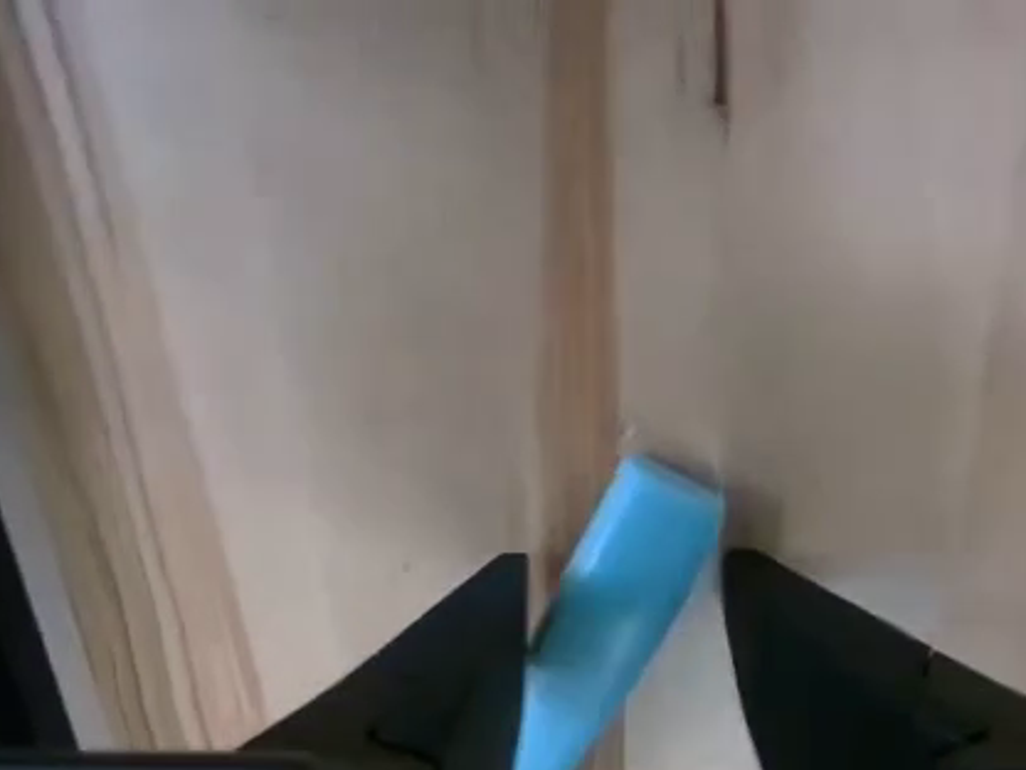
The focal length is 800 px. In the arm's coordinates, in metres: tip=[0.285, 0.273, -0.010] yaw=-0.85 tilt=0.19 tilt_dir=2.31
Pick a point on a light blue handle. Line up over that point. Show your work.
Light blue handle: at (649, 541)
Where the gripper would land: (639, 590)
Error right in the picture ≈ 0.002 m
Error up in the picture ≈ 0.013 m
Picture right, in the arm's axes = (cos(yaw), sin(yaw)) = (cos(-0.85), sin(-0.85)) = (0.660, -0.751)
Picture up, in the arm's axes = (-sin(yaw), cos(yaw)) = (0.751, 0.660)
Move = error right · picture right + error up · picture up = 0.002 · (0.660, -0.751) + 0.013 · (0.751, 0.660) = (0.011, 0.007) m
New position = tip + move = (0.285, 0.273) + (0.011, 0.007) = (0.296, 0.280) m
Distance to move = √(0.011² + 0.007²) = 0.013 m
Already lined up (within 0.02 m)? 0.013 < 0.02, so yes
